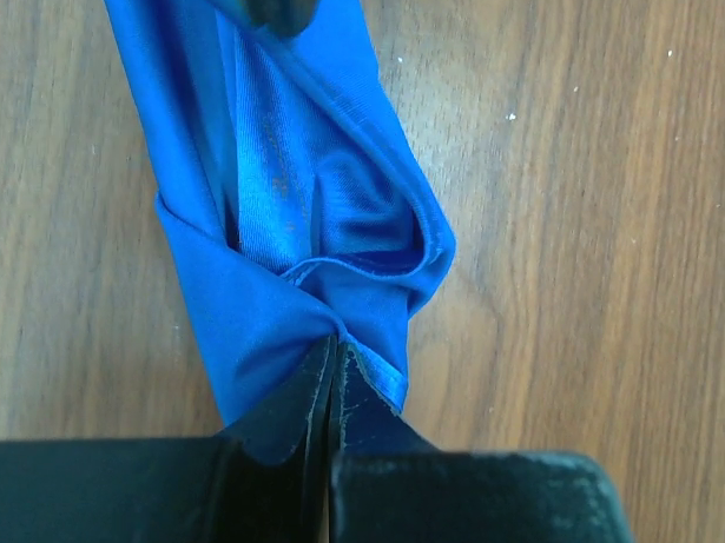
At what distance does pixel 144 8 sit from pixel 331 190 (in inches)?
3.06

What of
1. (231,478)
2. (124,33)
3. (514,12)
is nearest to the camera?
(231,478)

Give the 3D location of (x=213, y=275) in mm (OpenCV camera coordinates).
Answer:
(-45, 1, 139)

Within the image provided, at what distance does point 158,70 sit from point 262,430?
0.382 feet

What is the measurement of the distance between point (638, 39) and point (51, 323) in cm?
23.7

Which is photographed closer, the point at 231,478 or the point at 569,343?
the point at 231,478

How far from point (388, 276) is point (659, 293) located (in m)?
0.123

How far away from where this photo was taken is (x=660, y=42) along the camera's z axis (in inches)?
7.24

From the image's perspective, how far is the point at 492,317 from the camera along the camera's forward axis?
0.562 feet

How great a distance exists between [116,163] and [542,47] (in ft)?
0.514

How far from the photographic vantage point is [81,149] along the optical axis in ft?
0.458

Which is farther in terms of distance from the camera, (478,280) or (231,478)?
(478,280)

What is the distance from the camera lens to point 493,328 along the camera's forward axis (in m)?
0.172

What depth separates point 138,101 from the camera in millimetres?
139

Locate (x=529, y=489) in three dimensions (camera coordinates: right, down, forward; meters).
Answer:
(0.012, 0.015, 0.031)

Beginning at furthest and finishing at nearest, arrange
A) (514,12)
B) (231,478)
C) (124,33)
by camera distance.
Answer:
1. (514,12)
2. (124,33)
3. (231,478)

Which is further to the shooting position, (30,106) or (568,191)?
(568,191)

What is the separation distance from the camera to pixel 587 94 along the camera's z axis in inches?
6.98

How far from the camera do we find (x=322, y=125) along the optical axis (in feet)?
0.490

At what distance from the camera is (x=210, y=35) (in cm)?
14.2

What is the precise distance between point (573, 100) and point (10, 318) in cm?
20.8

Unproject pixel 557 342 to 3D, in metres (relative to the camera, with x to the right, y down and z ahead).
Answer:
(0.076, 0.028, 0.178)

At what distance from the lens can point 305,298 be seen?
142 millimetres
